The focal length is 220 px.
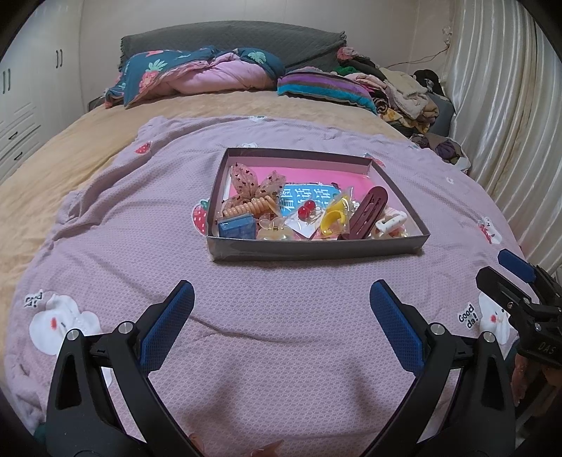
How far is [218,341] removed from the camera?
17.0 cm

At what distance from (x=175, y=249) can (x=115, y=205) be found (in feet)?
0.518

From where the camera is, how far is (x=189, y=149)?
0.412 meters

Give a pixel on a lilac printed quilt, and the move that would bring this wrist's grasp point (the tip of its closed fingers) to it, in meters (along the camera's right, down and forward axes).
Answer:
(281,334), offset (0.001, 0.068, 0.053)

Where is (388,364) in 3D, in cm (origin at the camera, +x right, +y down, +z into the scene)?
(10.7, 13.8, 16.1)

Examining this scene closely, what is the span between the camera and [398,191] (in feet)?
1.125

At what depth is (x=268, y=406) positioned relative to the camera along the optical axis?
0.130 m

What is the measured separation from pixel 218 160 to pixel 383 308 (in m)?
0.383

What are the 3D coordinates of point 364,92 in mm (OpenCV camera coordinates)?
(510, -802, 1070)

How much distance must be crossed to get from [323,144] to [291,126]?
13.2 centimetres

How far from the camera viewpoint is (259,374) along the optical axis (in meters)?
0.153

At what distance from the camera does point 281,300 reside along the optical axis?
21.0 cm

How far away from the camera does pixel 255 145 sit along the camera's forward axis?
45.5cm

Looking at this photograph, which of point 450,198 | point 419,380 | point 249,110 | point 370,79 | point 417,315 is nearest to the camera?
point 419,380

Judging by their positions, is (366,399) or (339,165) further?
(339,165)

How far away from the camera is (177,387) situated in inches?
5.11

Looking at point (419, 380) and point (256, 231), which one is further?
point (256, 231)

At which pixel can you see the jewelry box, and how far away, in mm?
(317,248), 237 mm

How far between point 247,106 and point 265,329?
846 millimetres
